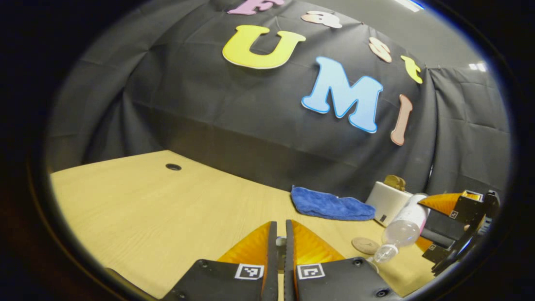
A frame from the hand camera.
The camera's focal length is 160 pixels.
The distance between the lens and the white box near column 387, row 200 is five hundred three millimetres.
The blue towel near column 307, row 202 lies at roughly four hundred ninety-five millimetres from the camera.
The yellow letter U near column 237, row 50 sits five hundred forty-five millimetres from the camera.
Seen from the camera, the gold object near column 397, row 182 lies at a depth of five hundred thirteen millimetres.
